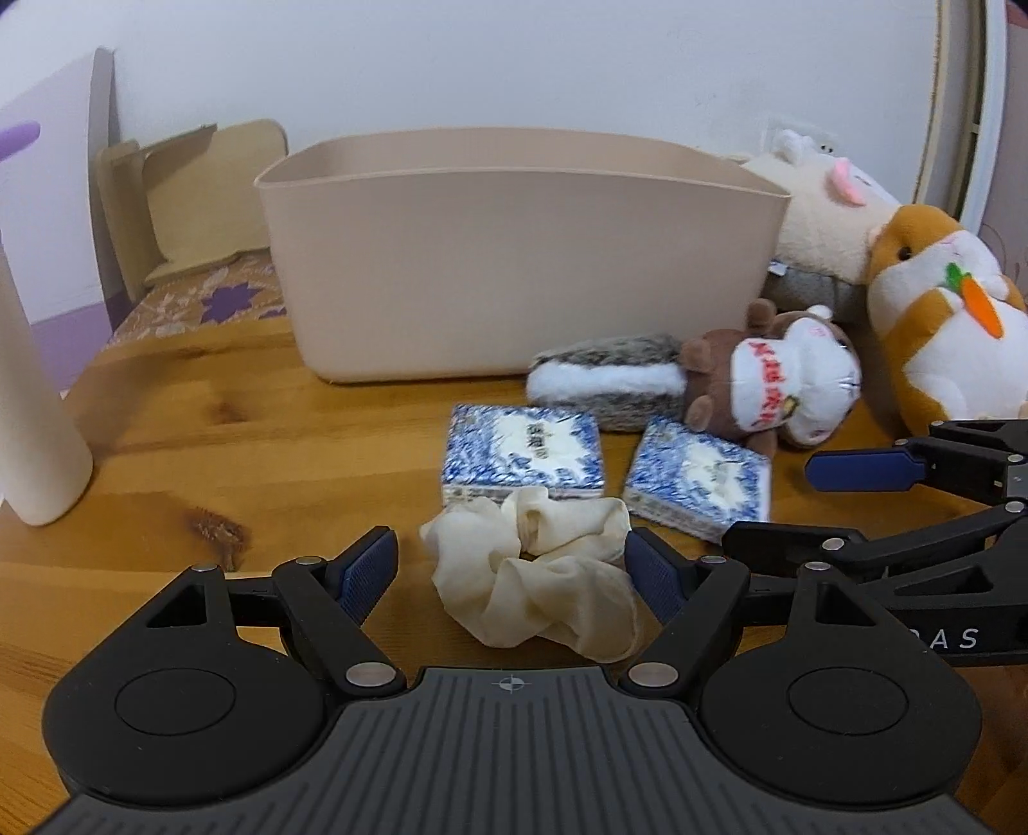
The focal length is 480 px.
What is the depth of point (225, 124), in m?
0.375
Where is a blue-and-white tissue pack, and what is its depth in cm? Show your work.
Pixel: (498, 448)
Opposite edges: (446, 454), (599, 448)
Span in pixels = sqrt((599 - 446)^2 + (454 - 448)^2) = 153 px
Real span: about 6.3 cm
Depth = focal length * real span / span in pixels = 480 * 6.3 / 153 = 19.8 cm
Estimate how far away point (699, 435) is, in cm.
20.9
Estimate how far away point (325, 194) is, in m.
0.177
